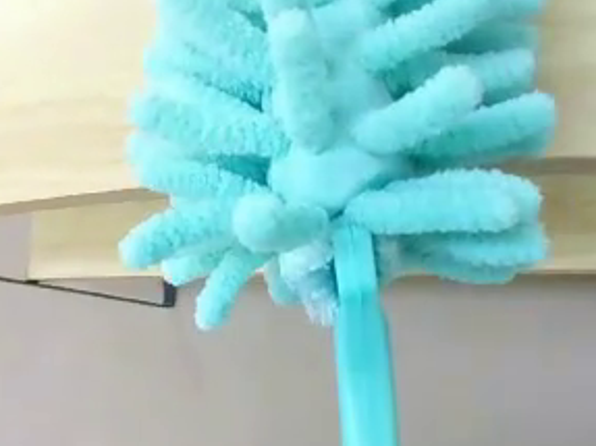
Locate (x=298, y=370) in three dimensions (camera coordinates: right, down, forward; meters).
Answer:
(0.000, 0.111, 0.558)

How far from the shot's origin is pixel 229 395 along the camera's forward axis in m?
0.579

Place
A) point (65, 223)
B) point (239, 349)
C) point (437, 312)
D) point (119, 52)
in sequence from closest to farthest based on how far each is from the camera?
point (119, 52) → point (65, 223) → point (437, 312) → point (239, 349)

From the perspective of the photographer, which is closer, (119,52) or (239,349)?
(119,52)

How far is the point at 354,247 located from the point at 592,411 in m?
0.386

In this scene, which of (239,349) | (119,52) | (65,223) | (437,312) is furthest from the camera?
(239,349)

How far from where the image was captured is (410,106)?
133mm

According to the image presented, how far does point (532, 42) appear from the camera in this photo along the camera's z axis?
150mm

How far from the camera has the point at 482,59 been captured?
144mm

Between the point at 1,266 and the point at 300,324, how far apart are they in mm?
351

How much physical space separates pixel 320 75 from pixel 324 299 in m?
0.045

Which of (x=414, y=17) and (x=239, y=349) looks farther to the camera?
(x=239, y=349)

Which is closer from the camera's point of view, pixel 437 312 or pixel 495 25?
pixel 495 25

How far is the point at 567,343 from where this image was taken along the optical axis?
1.550 ft

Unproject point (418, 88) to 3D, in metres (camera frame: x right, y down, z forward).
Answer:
(0.023, -0.026, 0.142)

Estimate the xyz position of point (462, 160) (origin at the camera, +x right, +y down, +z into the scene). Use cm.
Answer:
(3.2, -1.3, 14.6)

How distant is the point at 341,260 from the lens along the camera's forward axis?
13.8cm

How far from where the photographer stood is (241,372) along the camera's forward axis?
1.897ft

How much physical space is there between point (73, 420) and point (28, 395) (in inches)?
2.63

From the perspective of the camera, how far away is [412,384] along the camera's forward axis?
0.516m

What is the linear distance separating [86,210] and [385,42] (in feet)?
1.184

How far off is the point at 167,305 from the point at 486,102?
1.667 ft

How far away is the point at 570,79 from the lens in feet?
0.546
